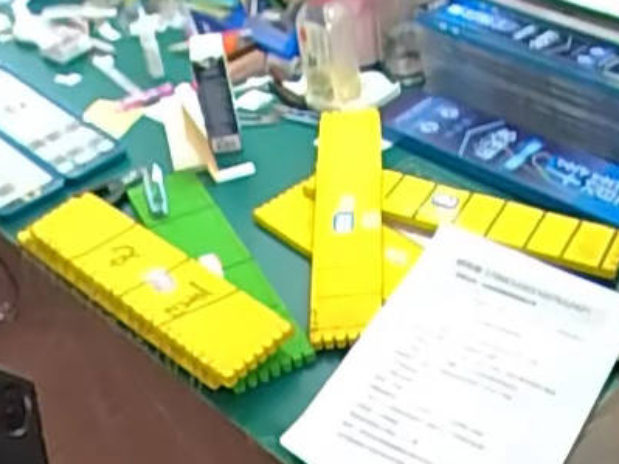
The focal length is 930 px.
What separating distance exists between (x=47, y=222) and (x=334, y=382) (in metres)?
0.41

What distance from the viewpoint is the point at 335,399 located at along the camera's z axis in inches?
32.11

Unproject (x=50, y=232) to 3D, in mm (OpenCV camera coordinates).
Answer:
(-285, 0, 1039)

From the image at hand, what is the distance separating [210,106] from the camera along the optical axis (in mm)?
1125

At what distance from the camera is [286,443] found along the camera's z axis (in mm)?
790

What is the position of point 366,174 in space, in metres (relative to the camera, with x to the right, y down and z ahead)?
(0.064, -0.064, 1.038)

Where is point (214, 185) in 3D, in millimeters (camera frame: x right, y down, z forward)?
(-112, -55, 1113)

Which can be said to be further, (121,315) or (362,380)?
(121,315)

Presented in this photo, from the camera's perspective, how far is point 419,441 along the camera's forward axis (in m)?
0.78

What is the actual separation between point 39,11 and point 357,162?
28.33 inches

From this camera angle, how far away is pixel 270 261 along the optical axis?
3.286ft

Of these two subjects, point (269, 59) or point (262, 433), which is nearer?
point (262, 433)

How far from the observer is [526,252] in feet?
3.06

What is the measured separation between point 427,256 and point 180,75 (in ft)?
1.71

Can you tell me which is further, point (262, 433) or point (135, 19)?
point (135, 19)

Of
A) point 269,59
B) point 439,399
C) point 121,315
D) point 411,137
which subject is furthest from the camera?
point 269,59

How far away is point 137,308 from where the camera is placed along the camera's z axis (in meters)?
0.90

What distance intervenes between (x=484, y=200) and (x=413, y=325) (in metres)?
0.20

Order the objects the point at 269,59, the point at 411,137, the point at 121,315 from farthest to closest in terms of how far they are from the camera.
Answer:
the point at 269,59 → the point at 411,137 → the point at 121,315

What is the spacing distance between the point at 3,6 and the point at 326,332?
0.90 m

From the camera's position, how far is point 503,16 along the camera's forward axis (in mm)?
1090

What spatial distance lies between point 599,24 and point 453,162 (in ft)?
0.73

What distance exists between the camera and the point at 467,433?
2.561ft
